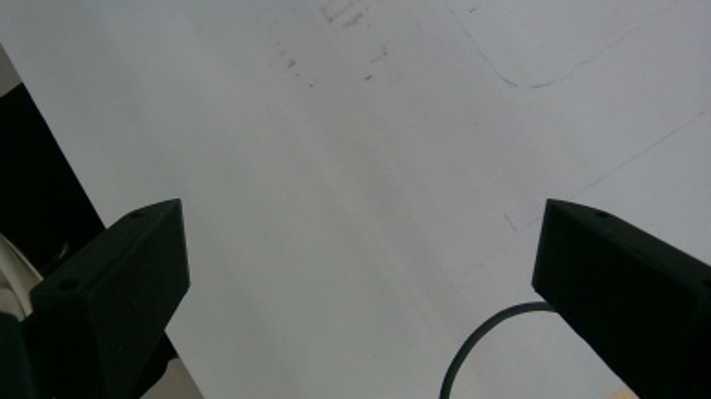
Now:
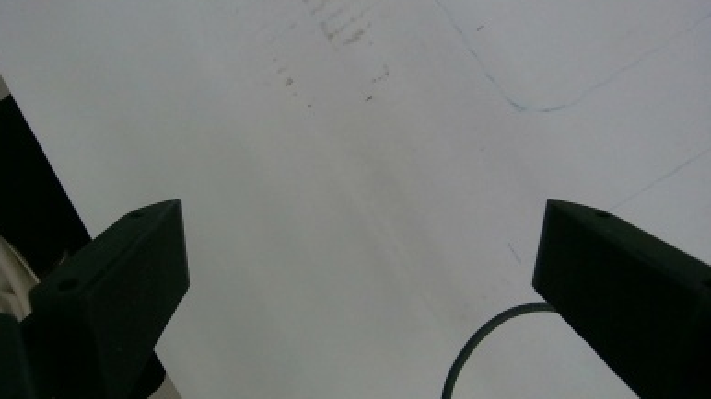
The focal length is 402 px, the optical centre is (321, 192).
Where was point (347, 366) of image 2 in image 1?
[351, 337]
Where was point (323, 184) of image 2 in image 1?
[325, 160]
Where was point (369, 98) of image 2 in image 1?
[368, 77]
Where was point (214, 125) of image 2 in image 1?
[219, 106]
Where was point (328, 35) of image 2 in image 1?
[328, 19]
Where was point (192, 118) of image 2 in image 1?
[197, 99]
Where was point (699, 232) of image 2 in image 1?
[684, 199]
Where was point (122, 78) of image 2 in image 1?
[129, 61]
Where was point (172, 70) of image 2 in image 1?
[177, 54]
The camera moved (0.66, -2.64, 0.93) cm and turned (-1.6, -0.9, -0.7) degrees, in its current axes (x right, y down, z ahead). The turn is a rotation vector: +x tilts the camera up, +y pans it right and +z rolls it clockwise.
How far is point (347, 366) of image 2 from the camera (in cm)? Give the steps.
Match in image 1: (351, 337)
Lens distortion: small
With the camera's turn undone = (351, 337) rotated by (1.6, 0.9, 0.7) degrees = (355, 325)
Parallax in y = 325 - 366 = -41 px
Pixels from centre = 325 - 192 = 133 px
Depth = (focal length × move down - pixels from centre × move ahead) / parallax = (402 × (-2.64) - 133 × 0.93) / (-41) = (-1061.28 - 123.69) / (-41) = -1184.97 / (-41) = 28.9 cm
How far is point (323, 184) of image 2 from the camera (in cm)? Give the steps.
Match in image 1: (325, 160)
Lens distortion: small
With the camera's turn undone = (325, 160) rotated by (1.6, 0.9, 0.7) degrees = (332, 149)
Parallax in y = 149 - 184 = -35 px
Pixels from centre = 149 - 192 = -43 px
Depth = (focal length × move down - pixels from centre × move ahead) / parallax = (402 × (-2.64) - (-43) × 0.93) / (-35) = (-1061.28 - (-39.99)) / (-35) = -1021.29 / (-35) = 29.2 cm
